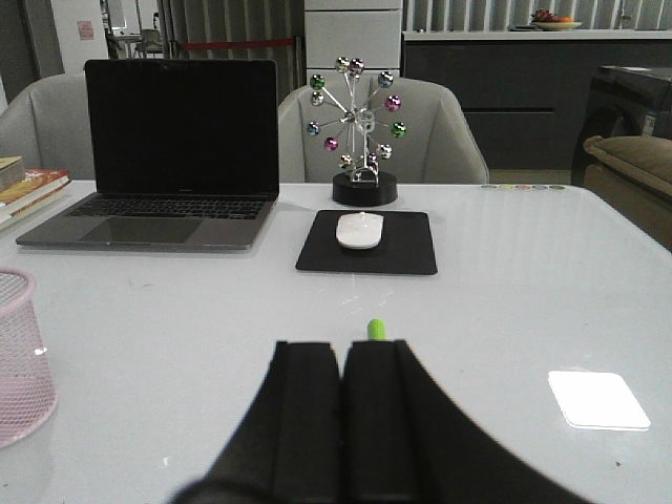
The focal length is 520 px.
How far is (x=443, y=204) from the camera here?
796mm

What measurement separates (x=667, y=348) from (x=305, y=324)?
0.317m

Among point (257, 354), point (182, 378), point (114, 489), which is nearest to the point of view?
point (114, 489)

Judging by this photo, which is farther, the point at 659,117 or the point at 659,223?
the point at 659,117

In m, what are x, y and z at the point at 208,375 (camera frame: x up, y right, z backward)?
(-0.110, -0.101, -0.421)

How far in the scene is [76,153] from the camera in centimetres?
122.2

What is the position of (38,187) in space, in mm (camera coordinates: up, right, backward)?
(79, -444, -787)

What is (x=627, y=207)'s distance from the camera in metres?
1.417

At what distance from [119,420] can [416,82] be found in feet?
2.871

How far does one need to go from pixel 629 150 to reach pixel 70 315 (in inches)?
58.19

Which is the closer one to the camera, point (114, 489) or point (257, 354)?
point (114, 489)

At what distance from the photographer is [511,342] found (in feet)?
1.503

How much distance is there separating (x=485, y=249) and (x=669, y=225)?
0.856 metres

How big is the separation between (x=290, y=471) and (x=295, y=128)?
0.988 meters

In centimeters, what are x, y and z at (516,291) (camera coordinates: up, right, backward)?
(-5.4, 19.3, -54.5)

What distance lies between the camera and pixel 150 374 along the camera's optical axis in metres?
0.424

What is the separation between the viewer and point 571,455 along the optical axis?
13.41 inches

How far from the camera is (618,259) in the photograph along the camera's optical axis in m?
0.612

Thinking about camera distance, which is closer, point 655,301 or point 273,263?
point 655,301

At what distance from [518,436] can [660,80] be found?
1691mm

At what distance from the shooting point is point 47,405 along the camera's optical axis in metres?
0.375

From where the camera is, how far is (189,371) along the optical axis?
428 mm

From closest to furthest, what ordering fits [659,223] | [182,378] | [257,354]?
[182,378] < [257,354] < [659,223]
